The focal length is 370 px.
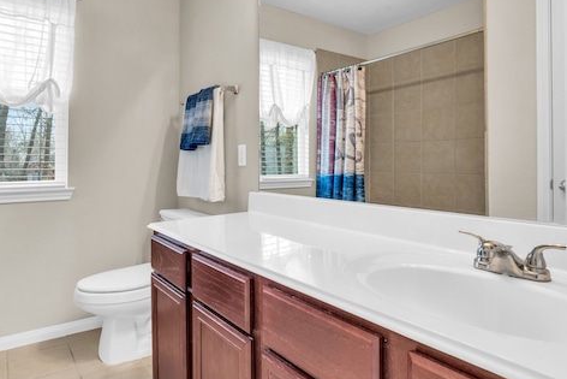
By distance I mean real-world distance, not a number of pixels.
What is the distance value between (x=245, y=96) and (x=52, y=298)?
5.89ft

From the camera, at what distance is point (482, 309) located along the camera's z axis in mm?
941

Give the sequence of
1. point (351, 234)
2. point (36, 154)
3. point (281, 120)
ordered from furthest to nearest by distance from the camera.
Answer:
point (36, 154) > point (281, 120) > point (351, 234)

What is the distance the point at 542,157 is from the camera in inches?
41.6

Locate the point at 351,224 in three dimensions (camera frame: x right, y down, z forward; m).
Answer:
(0.26, 0.14, 1.50)

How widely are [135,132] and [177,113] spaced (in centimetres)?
36

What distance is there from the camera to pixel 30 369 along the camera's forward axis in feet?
6.48

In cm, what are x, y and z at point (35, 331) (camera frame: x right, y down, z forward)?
(-158, 90, 225)

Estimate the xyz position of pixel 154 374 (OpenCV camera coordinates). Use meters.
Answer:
(-0.59, 0.84, 1.65)

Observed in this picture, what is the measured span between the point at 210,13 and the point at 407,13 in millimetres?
1502

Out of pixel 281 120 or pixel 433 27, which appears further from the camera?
pixel 281 120

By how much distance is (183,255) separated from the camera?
1374 mm

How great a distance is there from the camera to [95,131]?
7.92 feet

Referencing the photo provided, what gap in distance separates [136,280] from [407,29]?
181 centimetres

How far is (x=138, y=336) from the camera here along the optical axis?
2.18 metres

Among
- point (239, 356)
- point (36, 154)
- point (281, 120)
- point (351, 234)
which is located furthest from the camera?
point (36, 154)

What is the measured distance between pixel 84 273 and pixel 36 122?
3.41ft

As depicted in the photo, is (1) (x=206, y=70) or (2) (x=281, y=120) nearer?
(2) (x=281, y=120)

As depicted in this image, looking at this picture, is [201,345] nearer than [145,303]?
Yes

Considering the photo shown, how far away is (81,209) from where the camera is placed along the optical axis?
239cm

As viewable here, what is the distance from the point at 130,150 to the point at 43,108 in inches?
23.8

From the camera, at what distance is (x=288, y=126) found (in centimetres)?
186

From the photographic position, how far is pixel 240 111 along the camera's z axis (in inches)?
85.4
